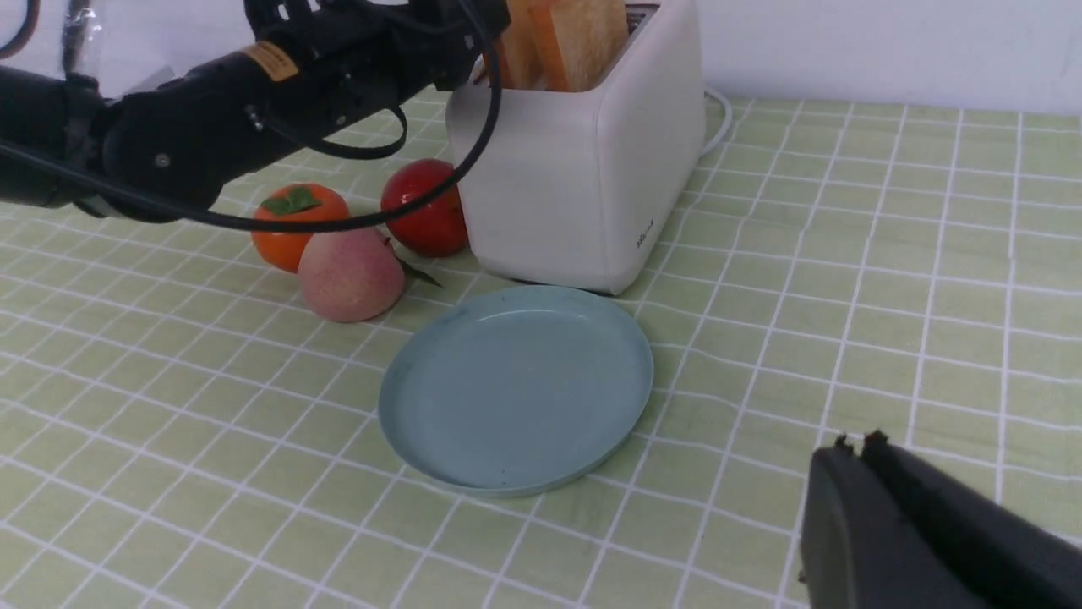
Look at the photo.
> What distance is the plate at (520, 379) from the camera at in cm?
53.5
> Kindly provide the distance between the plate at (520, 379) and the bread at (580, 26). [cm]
23.9
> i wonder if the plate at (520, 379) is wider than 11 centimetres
yes
